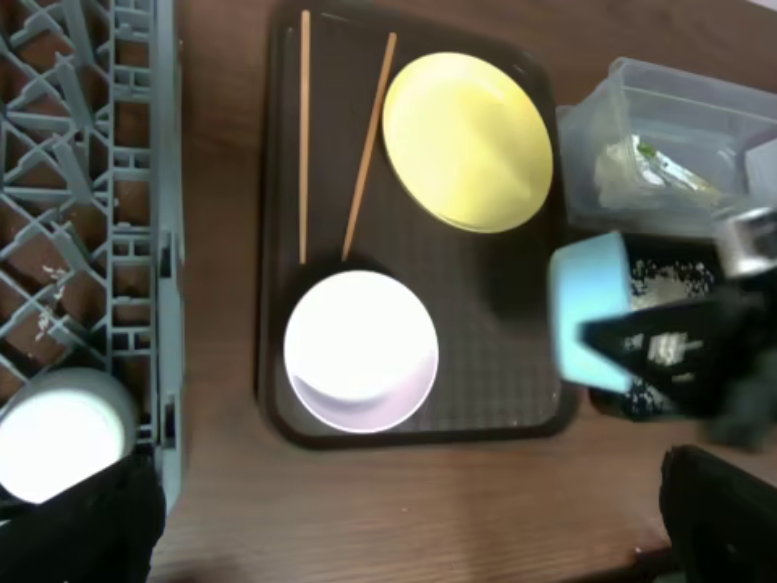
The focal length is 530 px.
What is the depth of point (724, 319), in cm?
29.0
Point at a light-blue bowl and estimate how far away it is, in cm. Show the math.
Location: (588, 272)
Edges: (549, 314), (625, 313)
Apparent size = √((625 - 549)² + (314 - 313)²) = 76 px
Physical size ≈ 5.1 cm
Depth = focal length × physical size / apparent size = 530 × 5.1 / 76 = 35.6 cm
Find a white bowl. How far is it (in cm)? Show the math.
Location: (361, 347)
Edges: (360, 271), (360, 431)
Apparent size = 431 - 271 = 160 px
Physical size ≈ 12.0 cm
Depth = focal length × physical size / apparent size = 530 × 12.0 / 160 = 39.8 cm
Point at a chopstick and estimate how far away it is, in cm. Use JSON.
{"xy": [390, 46], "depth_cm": 50.8}
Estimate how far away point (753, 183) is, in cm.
66.5
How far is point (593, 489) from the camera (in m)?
0.504
